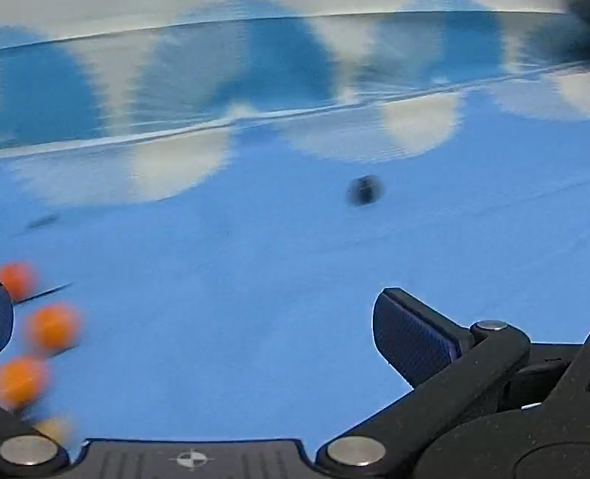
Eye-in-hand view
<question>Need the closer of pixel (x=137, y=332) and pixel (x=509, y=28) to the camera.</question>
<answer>Pixel (x=137, y=332).</answer>
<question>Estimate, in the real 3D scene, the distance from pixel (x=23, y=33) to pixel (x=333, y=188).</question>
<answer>38.9 cm.</answer>
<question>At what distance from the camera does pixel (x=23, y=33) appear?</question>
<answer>54.5 cm.</answer>
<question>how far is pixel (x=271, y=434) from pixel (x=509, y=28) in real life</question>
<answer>67.7 cm.</answer>
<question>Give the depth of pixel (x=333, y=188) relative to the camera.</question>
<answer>56.8 cm.</answer>
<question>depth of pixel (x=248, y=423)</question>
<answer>36.0 cm.</answer>
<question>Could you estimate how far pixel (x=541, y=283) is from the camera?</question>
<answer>45.4 cm.</answer>
